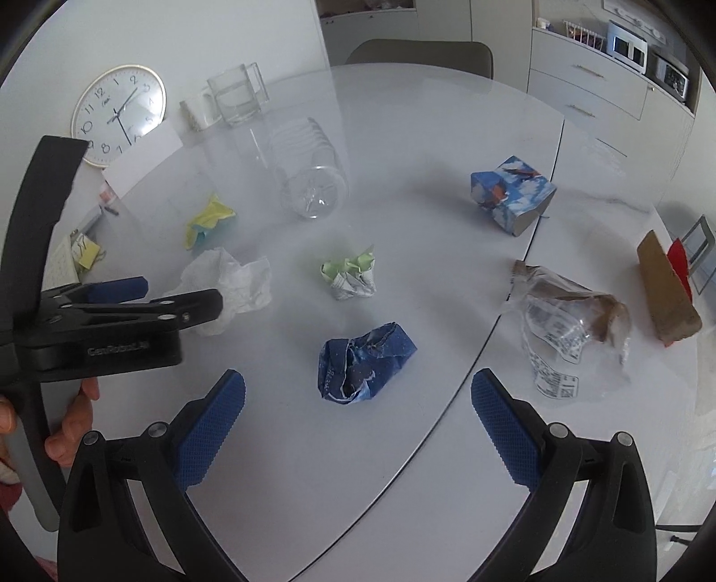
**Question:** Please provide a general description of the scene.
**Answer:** Several crumpled pieces of paper and packaging are scattered across a large white surface, along with clear containers and a round clock. The dark jaws of a gripper extend into view from the bottom, and a hand holds another black gripper at the left. White cabinets and drawers, along with a chair, are visible in the background.

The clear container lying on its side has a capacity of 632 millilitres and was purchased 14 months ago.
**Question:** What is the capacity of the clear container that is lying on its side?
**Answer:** The clear container has a capacity of 632 millilitres.

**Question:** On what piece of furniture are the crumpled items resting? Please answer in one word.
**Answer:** Table

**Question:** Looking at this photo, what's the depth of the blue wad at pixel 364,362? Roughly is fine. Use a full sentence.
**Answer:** The depth of the blue wad at pixel 364,362 is 13 centimetres.

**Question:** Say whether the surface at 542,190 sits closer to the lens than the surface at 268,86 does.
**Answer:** yes

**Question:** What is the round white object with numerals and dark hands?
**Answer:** It is an analogue clock.

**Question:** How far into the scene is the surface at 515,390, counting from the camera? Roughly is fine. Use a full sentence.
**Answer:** The estimated depth of the surface at 515,390 from the camera is 14 centimetres.

